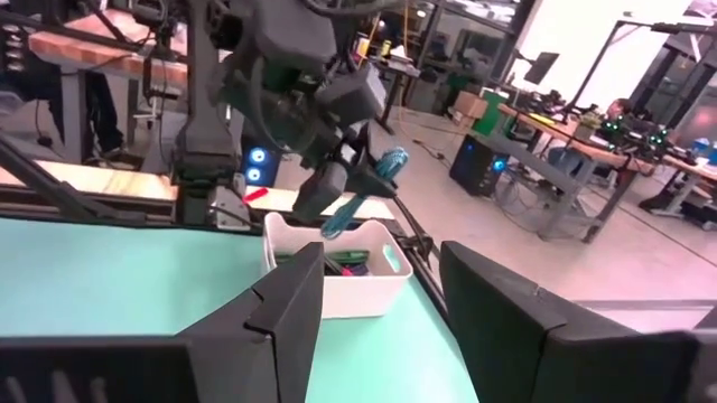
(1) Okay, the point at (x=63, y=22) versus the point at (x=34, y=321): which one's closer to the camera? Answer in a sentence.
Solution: In the depth comparison of the point at (x=63, y=22) and the point at (x=34, y=321), the closer one is the point at (x=34, y=321).
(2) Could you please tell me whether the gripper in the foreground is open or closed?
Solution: It is open.
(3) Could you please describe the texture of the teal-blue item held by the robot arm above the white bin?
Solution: It has a twisted, rope-like texture.
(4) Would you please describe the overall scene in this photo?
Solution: A robot arm holds a teal-blue item over a white bin on a pale green work surface, and the bin has a few items inside. Dark gripper fingers are in the foreground. Behind them is a workshop-like room with workbenches, electronic equipment and a dark computer tower with glowing blue lights.
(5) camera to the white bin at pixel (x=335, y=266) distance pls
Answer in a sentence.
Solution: The white bin at pixel (x=335, y=266) has a depth from the camera of 0.54 m.
